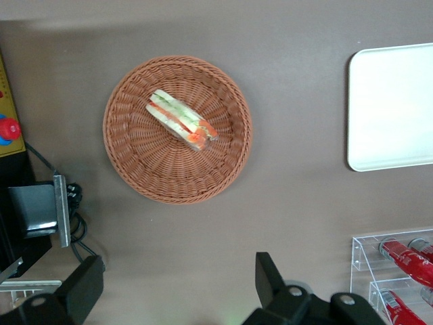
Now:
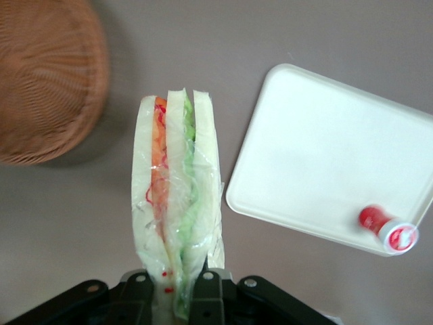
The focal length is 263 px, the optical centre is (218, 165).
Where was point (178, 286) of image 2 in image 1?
out of view
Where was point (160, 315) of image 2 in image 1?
on the gripper
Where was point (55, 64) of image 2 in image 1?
[206, 121]
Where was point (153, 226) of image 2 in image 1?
out of view
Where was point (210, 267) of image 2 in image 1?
on the gripper
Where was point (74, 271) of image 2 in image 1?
[256, 264]
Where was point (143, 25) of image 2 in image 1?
[252, 69]
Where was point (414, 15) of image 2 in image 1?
out of view
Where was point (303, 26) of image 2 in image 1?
[361, 19]
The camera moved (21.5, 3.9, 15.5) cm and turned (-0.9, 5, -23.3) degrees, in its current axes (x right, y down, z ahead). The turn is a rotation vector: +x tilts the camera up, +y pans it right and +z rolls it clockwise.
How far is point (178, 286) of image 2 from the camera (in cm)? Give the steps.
Same point in image 1: out of view, so can't triangulate
Depth by eye ≈ 11.0 cm
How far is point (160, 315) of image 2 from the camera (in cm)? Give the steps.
Same point in image 1: it moves with the camera, so can't triangulate
Depth by eye ≈ 10.9 cm
